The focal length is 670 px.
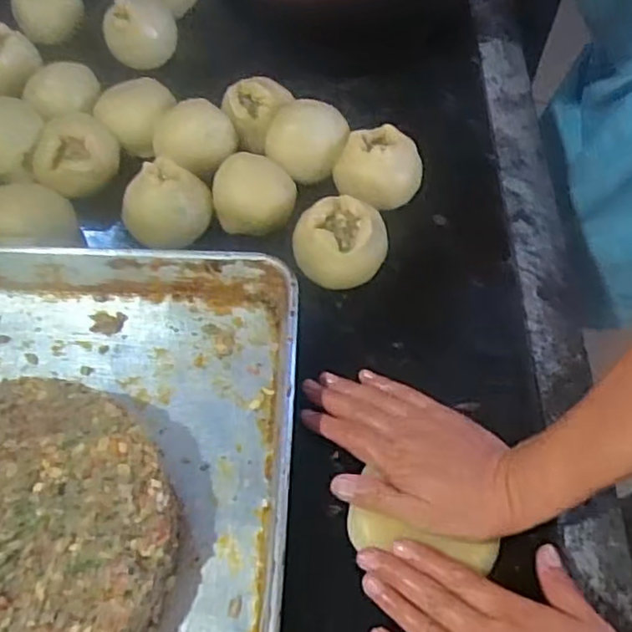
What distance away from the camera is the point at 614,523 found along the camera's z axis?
0.483 metres

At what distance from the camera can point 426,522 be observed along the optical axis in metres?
0.435

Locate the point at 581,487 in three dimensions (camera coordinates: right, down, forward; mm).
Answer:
(156, 101, 393)

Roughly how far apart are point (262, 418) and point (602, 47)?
0.620 metres

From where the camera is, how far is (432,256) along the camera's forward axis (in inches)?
23.78

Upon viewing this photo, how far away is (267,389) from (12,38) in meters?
0.457

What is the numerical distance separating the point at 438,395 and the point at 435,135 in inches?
11.63

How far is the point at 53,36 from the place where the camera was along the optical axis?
73.5 cm

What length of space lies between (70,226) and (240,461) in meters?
0.272

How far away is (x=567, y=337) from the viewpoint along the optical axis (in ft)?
1.869

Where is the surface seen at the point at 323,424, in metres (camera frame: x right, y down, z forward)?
(0.005, 0.079, 0.492)

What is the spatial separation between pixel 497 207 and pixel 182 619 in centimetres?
45.3

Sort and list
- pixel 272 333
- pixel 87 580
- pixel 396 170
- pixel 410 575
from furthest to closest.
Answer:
pixel 396 170, pixel 272 333, pixel 410 575, pixel 87 580

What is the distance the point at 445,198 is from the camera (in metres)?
0.640

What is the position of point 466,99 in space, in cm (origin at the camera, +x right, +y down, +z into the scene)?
(16.0, -23.0, 71.3)

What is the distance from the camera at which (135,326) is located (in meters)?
0.540

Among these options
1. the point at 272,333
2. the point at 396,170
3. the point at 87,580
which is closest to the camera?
the point at 87,580

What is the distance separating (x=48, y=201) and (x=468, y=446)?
413 millimetres

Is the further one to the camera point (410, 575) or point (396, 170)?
point (396, 170)

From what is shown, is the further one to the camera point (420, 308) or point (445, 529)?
point (420, 308)

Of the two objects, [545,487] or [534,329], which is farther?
[534,329]

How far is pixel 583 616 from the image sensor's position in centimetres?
39.2

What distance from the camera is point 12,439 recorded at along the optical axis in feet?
1.430
